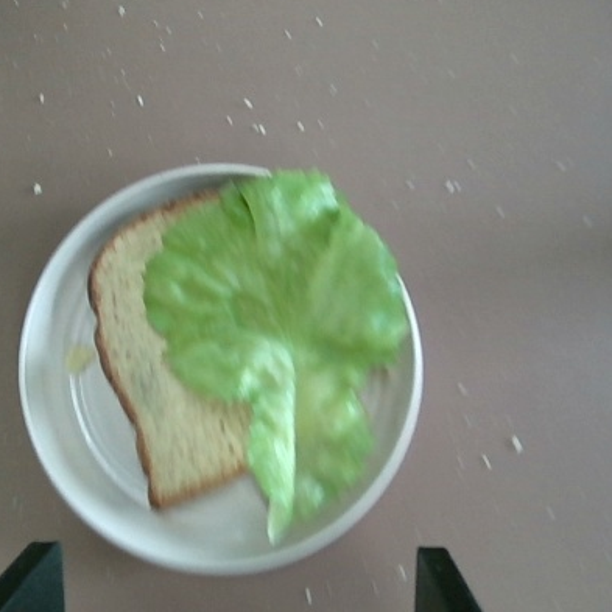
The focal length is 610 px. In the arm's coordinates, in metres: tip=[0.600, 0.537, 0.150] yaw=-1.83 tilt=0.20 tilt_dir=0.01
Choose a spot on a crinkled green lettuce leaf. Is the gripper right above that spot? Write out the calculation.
Crinkled green lettuce leaf: at (274, 302)
Going straight down, the gripper lands at: (274, 484)
Gap right in the image ~ 0.001 m
Gap up in the image ~ 0.088 m
Image right, in the arm's axes = (cos(yaw), sin(yaw)) = (cos(-1.83), sin(-1.83)) = (-0.256, -0.967)
Image up, in the arm's axes = (-sin(yaw), cos(yaw)) = (0.967, -0.256)
Move = gap right * image right + gap up * image up = 0.001 * (-0.256, -0.967) + 0.088 * (0.967, -0.256) = (0.085, -0.023) m
Target = tip + move = (0.600, 0.537) + (0.085, -0.023) = (0.685, 0.514) m
Distance to move = sqrt(0.085**2 + (-0.023)**2) = 0.088 m
Lined up (within 0.02 m)? 0.088 >= 0.02, so no
